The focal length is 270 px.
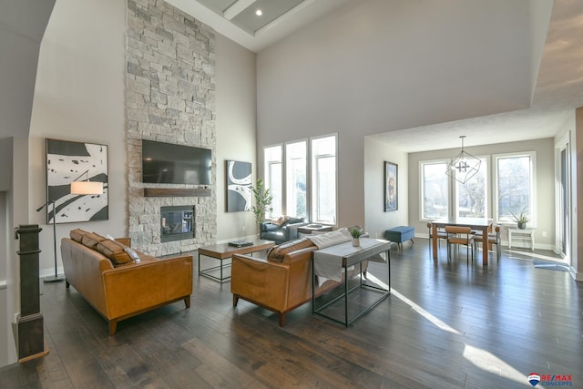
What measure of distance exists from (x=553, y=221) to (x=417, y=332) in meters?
5.96

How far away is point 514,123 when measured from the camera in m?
5.11

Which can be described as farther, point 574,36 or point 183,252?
point 183,252

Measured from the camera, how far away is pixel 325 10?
6633 mm

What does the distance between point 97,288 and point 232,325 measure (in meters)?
1.46

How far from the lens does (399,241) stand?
6309mm

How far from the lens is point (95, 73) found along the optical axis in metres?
5.20

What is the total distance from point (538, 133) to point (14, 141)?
8779 millimetres

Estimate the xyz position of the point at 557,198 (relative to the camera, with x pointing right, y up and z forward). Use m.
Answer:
(5.84, -0.08, 5.93)

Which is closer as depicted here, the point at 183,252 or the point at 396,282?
the point at 396,282

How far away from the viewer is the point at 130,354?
2.34 metres

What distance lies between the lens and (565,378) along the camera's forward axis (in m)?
1.99

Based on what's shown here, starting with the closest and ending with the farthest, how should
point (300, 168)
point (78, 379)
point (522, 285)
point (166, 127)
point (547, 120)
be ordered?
point (78, 379)
point (522, 285)
point (547, 120)
point (166, 127)
point (300, 168)

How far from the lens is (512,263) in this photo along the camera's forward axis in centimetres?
505

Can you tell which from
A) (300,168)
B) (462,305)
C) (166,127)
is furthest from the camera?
(300,168)

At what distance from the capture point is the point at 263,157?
8.22 metres

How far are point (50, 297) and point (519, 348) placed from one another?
5.43 metres

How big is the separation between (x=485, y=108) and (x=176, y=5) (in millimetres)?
6947

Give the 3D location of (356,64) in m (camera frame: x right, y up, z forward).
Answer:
(1.51, 3.02, 6.26)

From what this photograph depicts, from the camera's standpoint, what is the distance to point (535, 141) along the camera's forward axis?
21.1ft

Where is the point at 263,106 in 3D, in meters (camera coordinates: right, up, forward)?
(-0.85, 2.70, 8.23)

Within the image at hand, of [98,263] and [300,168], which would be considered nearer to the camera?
[98,263]

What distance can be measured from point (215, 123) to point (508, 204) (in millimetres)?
7819
